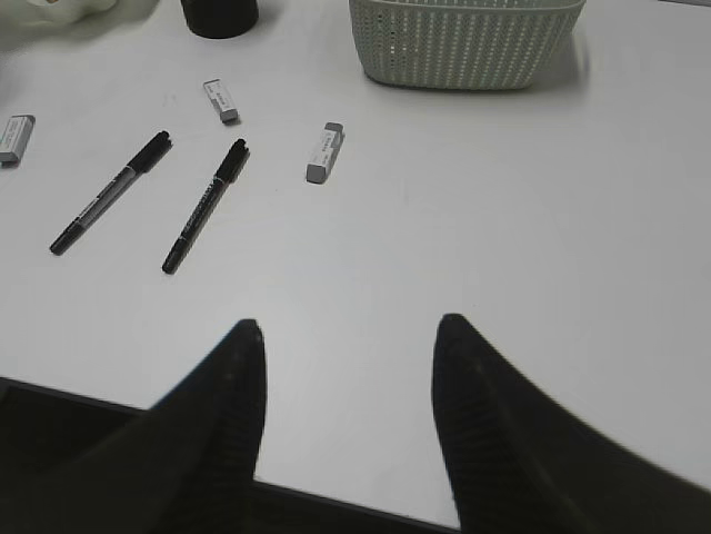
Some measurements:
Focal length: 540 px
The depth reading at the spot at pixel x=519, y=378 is 3.6 in.
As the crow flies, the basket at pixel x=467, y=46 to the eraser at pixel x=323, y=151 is 6.1 in.
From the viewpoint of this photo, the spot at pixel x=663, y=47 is 22.2 in away.
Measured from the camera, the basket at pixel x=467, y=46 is 18.7 in away.
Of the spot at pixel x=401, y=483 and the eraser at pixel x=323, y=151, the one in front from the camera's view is the spot at pixel x=401, y=483.
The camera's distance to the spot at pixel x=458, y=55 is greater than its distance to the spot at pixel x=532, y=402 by 15.7 in.
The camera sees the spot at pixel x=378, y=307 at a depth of 15.2 in.
